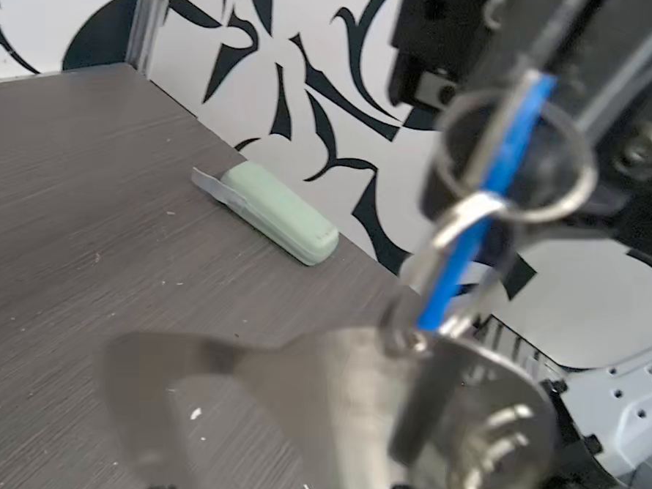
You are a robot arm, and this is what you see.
The distance of the pale green case at [272, 212] from the blue tag at [493, 188] is about 23 inches.
